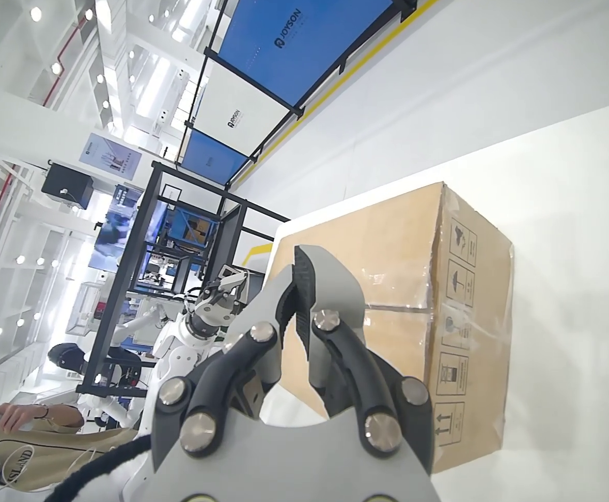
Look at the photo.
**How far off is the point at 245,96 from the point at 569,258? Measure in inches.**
~131.5 inches

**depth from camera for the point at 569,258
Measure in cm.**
~24.5 centimetres

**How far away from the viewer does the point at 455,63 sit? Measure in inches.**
~48.8 inches

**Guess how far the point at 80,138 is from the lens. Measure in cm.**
~308.7 centimetres

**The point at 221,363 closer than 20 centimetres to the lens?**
yes

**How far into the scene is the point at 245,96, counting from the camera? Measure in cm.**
~286.8 centimetres

